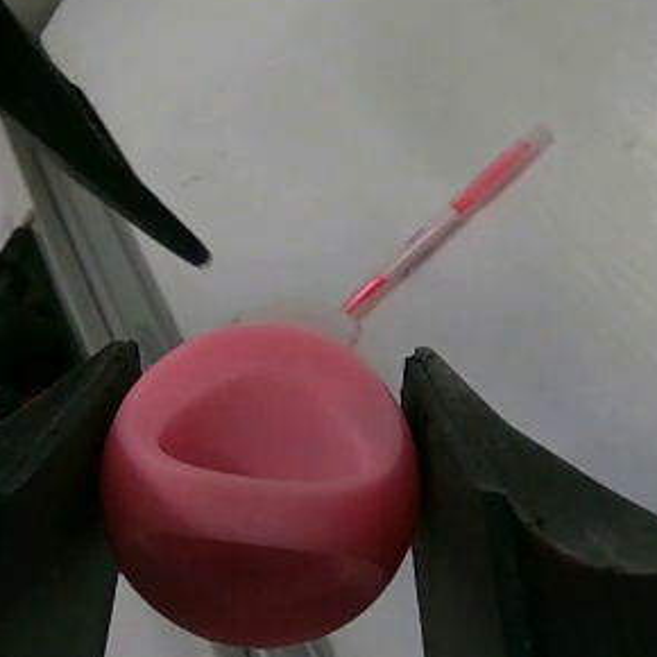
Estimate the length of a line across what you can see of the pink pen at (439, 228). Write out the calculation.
Physical size ≈ 13.1 cm
Opposite edges: (347, 314), (547, 130)
Size in the image = sqrt((547 - 347)^2 + (314 - 130)^2) = 272 px
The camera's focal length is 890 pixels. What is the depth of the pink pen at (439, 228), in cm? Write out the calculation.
Distance = focal length * physical size / size in the image = 890 * 13.1 / 272 = 42.9 cm
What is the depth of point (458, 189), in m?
0.419
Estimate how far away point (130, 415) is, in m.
0.118
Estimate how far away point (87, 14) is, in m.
0.694
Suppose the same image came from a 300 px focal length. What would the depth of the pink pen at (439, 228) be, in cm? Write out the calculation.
Distance = focal length * physical size / size in the image = 300 * 13.1 / 272 = 14.4 cm
